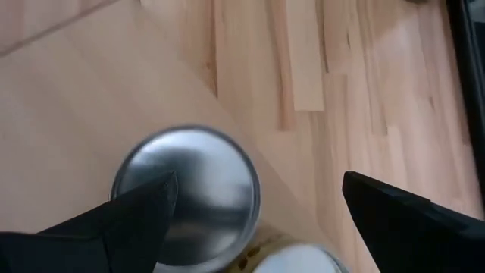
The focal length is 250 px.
To get my fingers lined up with the round silver-topped can at (186, 192), which way and how far do I move sideways? A rough figure will do. Spell it out. -> left by four centimetres
What is the vertical displacement of the round silver-topped can at (186, 192) from the gripper axis in the end effector's frame? A rough figure will do. Spell it out. -> down by one centimetre
Range to the round silver-topped can at (186, 192)? A rough figure will do. Spell it out. -> twelve centimetres
